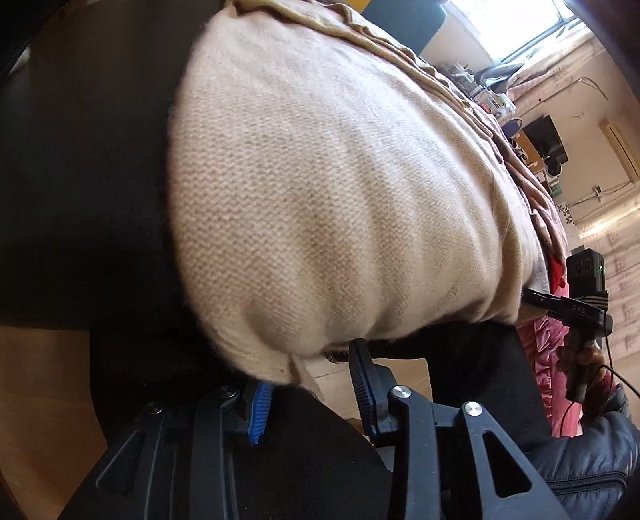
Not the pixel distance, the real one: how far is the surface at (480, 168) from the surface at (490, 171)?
0.9 centimeters.
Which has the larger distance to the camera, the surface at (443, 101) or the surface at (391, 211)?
The surface at (443, 101).
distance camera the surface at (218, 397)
7.1 centimeters.
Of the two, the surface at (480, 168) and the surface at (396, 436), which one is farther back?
The surface at (480, 168).
